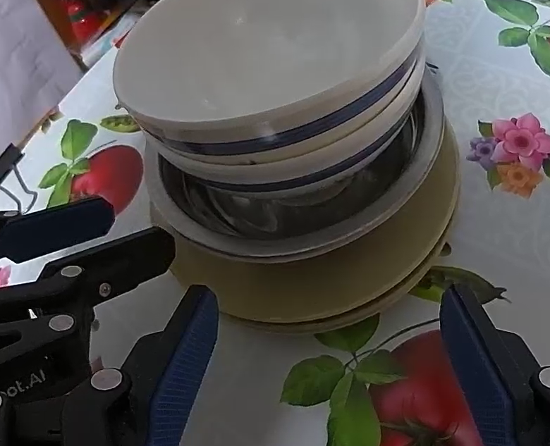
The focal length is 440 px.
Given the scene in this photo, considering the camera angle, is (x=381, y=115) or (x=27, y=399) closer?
(x=27, y=399)

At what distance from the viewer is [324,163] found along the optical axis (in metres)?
0.126

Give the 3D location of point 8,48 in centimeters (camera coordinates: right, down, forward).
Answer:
(-70.5, -42.0, 90.1)

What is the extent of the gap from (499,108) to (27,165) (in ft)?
1.172

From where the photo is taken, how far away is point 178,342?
0.095 metres

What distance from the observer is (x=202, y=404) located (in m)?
0.187

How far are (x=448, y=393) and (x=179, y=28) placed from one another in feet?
0.604

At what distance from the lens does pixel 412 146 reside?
15.5cm

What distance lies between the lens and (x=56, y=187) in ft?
0.969

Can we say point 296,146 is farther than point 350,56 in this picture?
No

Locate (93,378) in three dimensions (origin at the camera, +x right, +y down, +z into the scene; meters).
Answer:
(-0.038, 0.032, 0.080)

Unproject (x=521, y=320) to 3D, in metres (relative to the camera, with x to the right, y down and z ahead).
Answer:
(0.104, 0.045, 0.162)

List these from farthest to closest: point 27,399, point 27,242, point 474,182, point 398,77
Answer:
point 474,182 → point 27,242 → point 398,77 → point 27,399

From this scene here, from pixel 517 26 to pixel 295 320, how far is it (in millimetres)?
254

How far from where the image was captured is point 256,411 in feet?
0.586

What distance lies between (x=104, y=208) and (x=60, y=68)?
1089 mm

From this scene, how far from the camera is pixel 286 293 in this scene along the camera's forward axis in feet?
0.553

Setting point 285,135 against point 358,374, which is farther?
point 358,374

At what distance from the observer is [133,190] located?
0.267 meters

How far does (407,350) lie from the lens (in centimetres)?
17.3

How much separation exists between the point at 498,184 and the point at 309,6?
0.127 meters

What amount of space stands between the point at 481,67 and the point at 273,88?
0.534 ft

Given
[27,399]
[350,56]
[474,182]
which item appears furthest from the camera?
[474,182]
